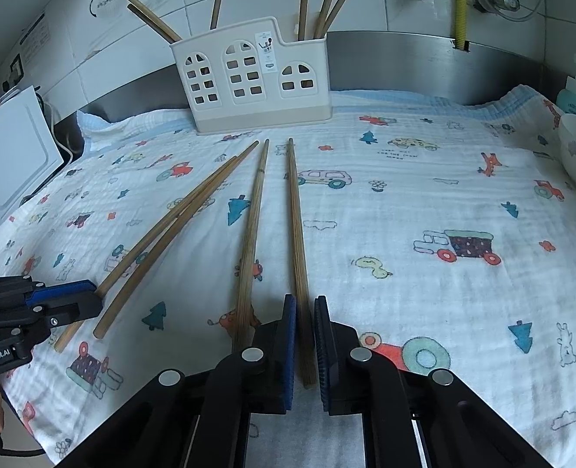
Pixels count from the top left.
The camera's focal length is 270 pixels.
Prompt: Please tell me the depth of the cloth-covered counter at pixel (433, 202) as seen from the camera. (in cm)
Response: 17.3

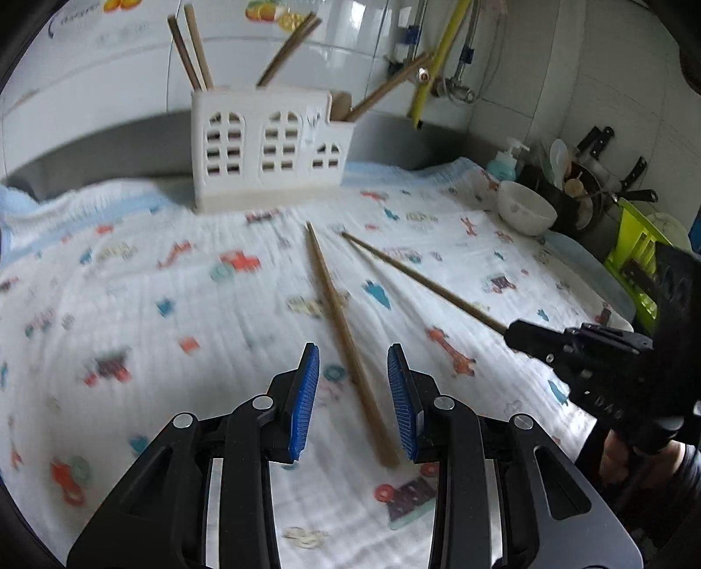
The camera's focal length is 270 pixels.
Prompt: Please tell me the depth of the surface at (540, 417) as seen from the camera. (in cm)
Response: 15.7

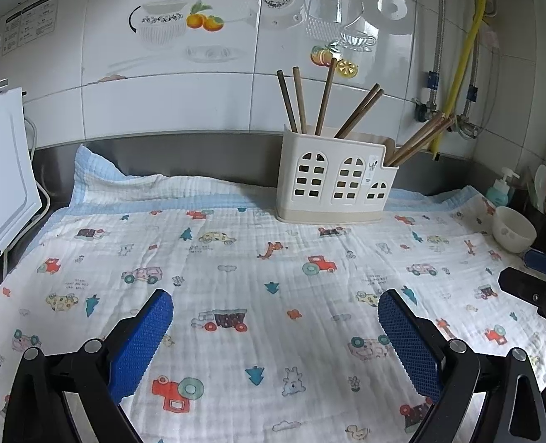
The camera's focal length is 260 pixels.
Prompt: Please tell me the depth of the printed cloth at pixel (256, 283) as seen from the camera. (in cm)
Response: 28.6

